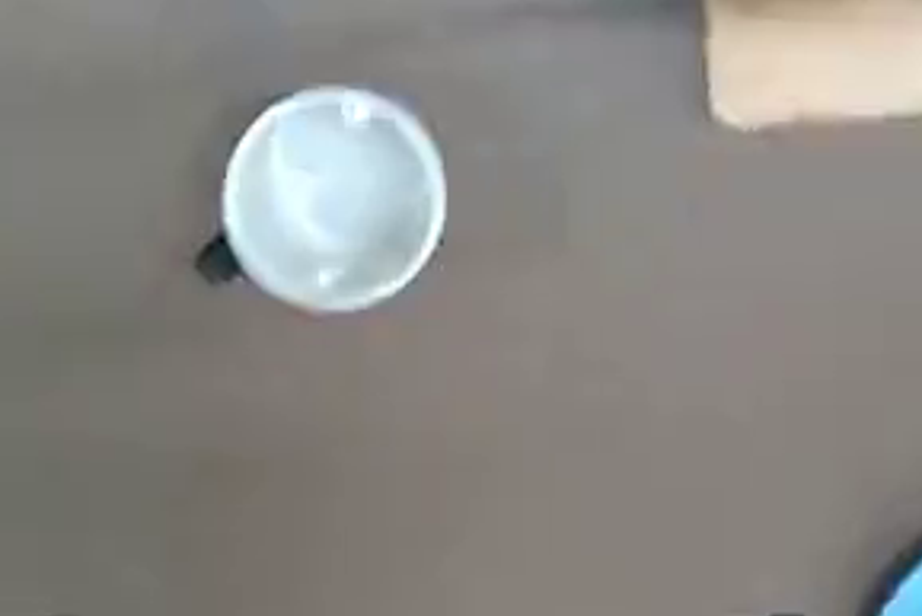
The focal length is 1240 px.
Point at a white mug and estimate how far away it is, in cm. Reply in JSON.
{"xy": [336, 199], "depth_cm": 61.9}
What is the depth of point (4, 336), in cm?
63.0
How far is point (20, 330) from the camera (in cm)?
63.0
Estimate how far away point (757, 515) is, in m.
0.673
